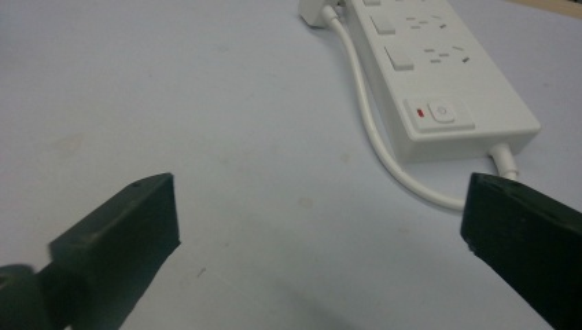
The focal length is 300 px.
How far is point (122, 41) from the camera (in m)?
0.275
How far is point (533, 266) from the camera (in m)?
0.069
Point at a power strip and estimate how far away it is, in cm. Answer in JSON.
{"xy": [453, 109], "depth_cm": 19.0}
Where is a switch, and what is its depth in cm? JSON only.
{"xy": [385, 28], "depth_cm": 24.2}
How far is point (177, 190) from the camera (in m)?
0.184
